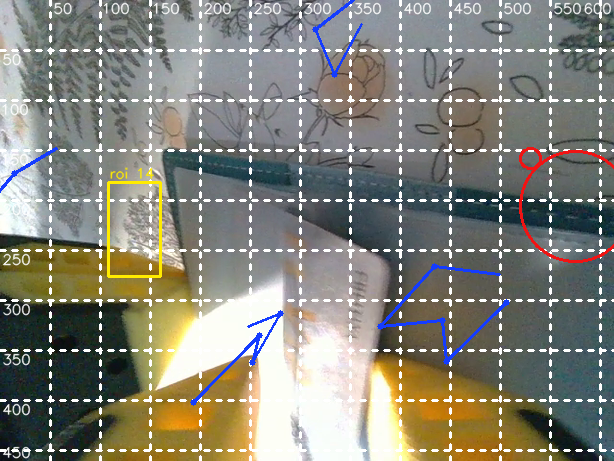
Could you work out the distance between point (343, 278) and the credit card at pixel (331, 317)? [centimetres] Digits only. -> 1.2
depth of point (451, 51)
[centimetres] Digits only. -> 7.3
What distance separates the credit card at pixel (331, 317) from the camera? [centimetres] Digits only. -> 8.7
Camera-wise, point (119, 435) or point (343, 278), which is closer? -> point (119, 435)
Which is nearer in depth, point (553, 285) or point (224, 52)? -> point (553, 285)
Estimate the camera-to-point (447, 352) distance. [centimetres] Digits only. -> 8.1
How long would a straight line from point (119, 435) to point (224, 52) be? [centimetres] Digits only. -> 9.7
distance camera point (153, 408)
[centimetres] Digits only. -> 6.6
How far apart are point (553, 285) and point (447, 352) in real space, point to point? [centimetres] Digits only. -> 2.6
